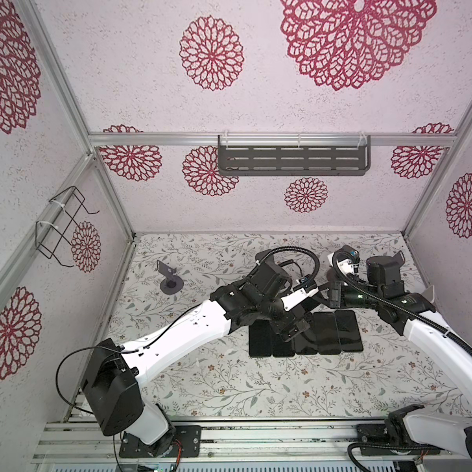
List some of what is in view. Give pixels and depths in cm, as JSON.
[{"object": "black phone on purple stand", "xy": [260, 343], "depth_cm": 92.3}, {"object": "far left grey stand", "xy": [172, 284], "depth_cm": 106.4}, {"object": "white phone stand", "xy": [430, 293], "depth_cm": 91.1}]
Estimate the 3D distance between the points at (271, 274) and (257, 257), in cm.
40.6
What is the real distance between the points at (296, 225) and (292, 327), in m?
0.674
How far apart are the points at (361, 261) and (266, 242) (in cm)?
38.3
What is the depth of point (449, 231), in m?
1.024
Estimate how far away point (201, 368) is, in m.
0.878
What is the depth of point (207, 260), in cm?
115.1
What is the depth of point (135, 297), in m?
1.044
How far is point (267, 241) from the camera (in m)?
1.225
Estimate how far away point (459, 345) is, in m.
0.486
